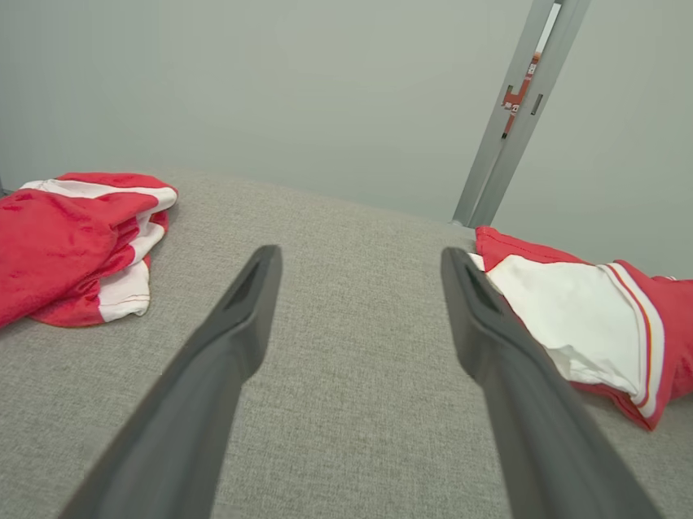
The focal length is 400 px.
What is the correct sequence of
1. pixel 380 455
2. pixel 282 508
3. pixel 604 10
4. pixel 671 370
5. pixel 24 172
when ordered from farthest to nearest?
1. pixel 24 172
2. pixel 604 10
3. pixel 671 370
4. pixel 380 455
5. pixel 282 508

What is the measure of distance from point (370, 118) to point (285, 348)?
0.53 meters

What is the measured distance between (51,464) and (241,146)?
0.64m

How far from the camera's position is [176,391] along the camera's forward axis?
2.58 inches

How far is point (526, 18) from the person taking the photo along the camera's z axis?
1.909 feet

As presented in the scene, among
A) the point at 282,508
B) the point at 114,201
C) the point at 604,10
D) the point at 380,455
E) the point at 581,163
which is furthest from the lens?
the point at 581,163

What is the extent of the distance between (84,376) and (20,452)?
4.4 cm

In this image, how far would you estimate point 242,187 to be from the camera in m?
0.44

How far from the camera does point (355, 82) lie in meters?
0.65

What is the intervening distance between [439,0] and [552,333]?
538 millimetres

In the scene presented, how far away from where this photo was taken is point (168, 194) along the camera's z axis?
33.7 cm

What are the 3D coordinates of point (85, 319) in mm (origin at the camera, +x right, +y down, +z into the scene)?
(-157, 36, 237)

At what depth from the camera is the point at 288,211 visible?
40.6cm

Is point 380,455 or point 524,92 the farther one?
point 524,92

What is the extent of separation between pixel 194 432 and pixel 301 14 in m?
0.68

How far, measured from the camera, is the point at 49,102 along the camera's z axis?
0.71 meters

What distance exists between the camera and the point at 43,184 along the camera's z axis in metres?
0.32

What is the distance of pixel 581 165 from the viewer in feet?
2.29

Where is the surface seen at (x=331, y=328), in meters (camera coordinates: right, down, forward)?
(-0.010, 0.047, 0.274)

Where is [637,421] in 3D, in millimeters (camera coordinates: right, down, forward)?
(186, 104, 256)

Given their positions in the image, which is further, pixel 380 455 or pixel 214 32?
pixel 214 32

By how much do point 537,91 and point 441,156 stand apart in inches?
7.21
